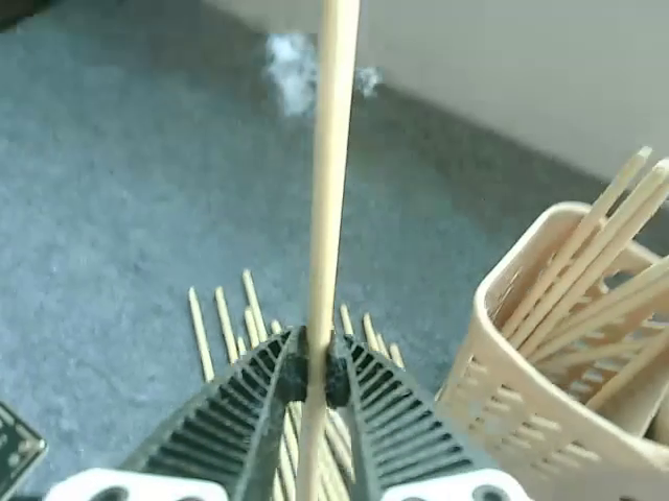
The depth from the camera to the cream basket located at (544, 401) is 0.169m.
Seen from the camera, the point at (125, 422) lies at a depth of 0.307m.
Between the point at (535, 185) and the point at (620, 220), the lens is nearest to the point at (620, 220).
